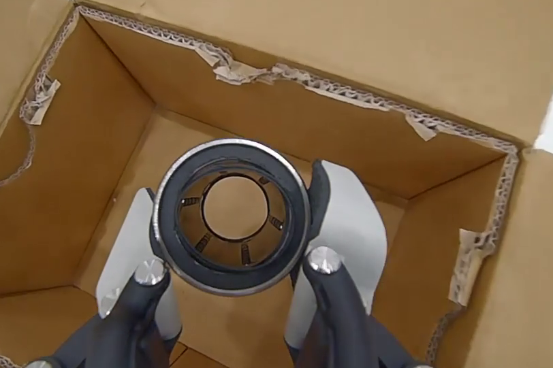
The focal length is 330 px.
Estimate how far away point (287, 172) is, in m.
0.100
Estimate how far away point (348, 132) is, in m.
0.224
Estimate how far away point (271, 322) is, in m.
0.310
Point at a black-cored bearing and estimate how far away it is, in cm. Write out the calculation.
Pixel: (248, 264)
Endpoints: (154, 207), (309, 226)
Size in pixels = √((309 - 154)² + (226 - 207)²) = 156 px
Actual size ≈ 4.8 cm
Distance = focal length · actual size / size in pixels = 330 · 4.8 / 156 = 10.2 cm
